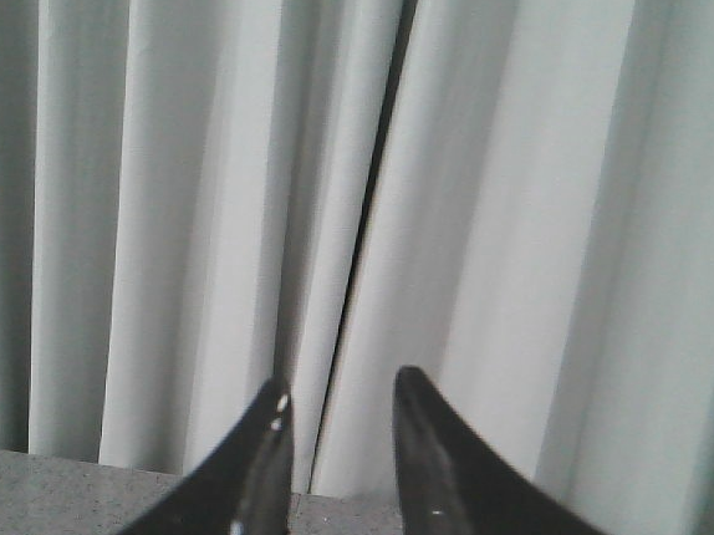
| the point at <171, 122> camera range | 61.7 centimetres |
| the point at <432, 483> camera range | 9.4 centimetres |
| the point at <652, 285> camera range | 66.5 centimetres |
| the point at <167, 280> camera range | 66.3 centimetres |
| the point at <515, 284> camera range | 65.4 centimetres |
